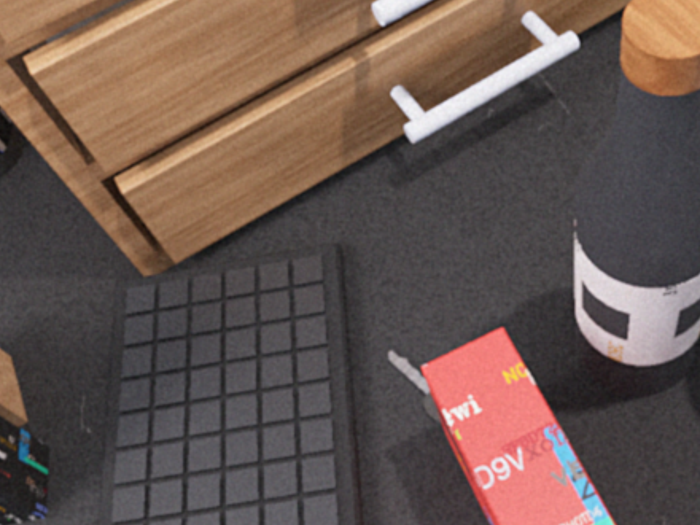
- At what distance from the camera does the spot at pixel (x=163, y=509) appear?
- 45.6 cm.
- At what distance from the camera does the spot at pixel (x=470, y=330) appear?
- 48.5 cm.
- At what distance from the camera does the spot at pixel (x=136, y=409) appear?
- 48.7 cm.
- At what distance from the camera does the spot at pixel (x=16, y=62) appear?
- 42.7 cm.
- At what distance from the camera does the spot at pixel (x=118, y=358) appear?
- 50.7 cm.
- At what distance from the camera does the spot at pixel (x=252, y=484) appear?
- 45.2 cm.
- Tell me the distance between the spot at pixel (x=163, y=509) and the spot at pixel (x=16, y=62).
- 22.1 cm.
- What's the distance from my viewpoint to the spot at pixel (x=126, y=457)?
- 47.4 cm.
